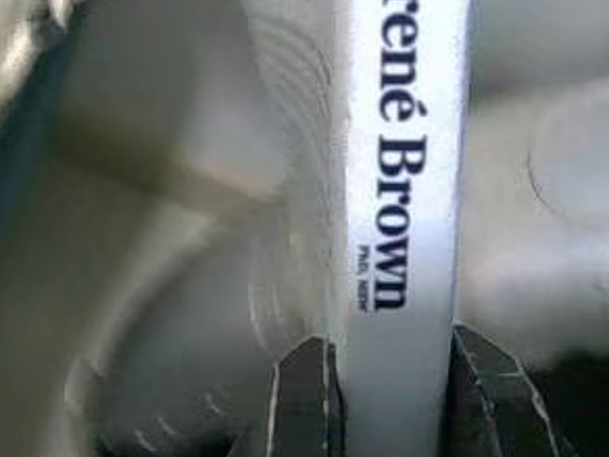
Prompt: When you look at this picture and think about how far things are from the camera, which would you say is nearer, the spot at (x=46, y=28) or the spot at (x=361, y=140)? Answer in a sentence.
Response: The nearer one is the spot at (x=361, y=140).

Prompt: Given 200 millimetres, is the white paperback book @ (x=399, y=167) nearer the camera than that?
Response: yes

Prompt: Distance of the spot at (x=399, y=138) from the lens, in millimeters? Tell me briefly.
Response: Somewhere near 82 millimetres.

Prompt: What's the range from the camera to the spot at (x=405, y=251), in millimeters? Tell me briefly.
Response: 85 millimetres from the camera.

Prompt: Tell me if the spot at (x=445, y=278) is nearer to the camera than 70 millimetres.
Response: no

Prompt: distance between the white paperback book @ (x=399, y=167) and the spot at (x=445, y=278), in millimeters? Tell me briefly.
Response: 12 millimetres or so.

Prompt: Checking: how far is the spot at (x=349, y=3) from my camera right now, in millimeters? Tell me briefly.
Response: Depth: 79 millimetres.

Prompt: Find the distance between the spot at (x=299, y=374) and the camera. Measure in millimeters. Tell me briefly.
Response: About 95 millimetres.

